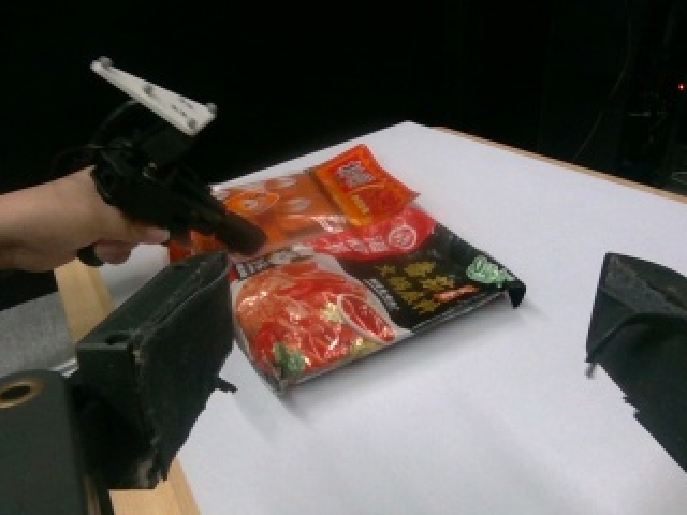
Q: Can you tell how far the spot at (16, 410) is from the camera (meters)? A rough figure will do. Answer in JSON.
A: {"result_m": 0.06}
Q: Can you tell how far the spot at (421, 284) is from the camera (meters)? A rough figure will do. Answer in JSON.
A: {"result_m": 0.36}
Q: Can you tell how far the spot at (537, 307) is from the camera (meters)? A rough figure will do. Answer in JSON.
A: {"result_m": 0.35}
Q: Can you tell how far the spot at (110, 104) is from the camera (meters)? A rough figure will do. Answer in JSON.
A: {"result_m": 1.14}
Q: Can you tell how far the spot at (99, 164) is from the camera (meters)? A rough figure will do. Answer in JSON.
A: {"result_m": 0.34}
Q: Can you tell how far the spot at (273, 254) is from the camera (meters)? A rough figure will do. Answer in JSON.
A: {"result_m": 0.39}
